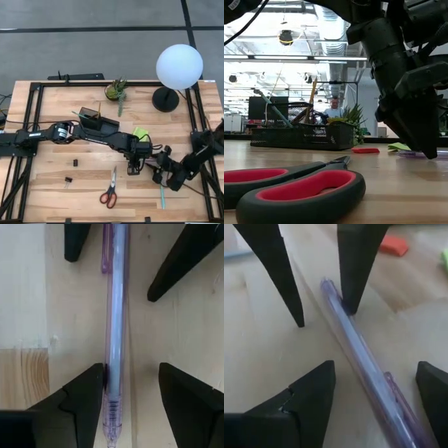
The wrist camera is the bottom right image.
What lateral correction lines the TCP up with the orange eraser at column 394, row 245, in centimetres? Number only. Use signs: + is right. 2.5
How far in front of the tool tip does the orange eraser at column 394, row 245 sit along the gripper's axis, ignoring sideways offset, in centimetres? Number only. 12.5
